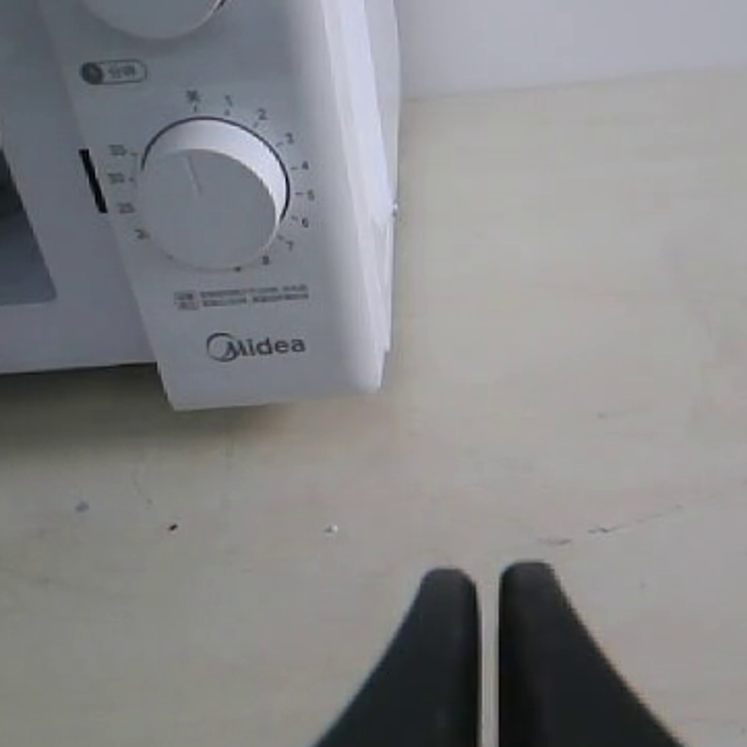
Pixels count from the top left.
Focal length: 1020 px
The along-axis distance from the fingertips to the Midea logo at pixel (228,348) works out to 24.7 centimeters.
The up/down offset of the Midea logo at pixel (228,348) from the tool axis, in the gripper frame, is 4.9 centimeters down.
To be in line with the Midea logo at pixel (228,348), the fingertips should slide 9.1 centimeters left.
